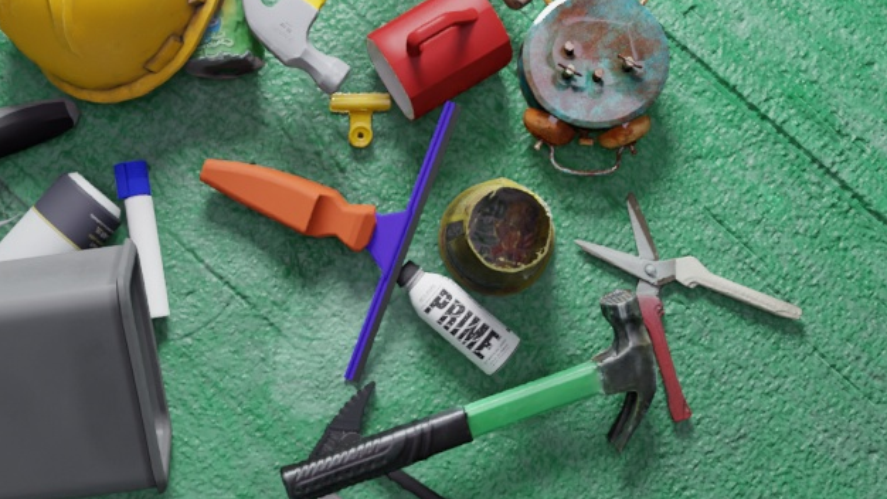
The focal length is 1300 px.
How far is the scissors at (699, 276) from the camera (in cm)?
110.4
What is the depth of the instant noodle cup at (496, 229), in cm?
106.3
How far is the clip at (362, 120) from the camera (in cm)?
112.0
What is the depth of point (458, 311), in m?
1.07
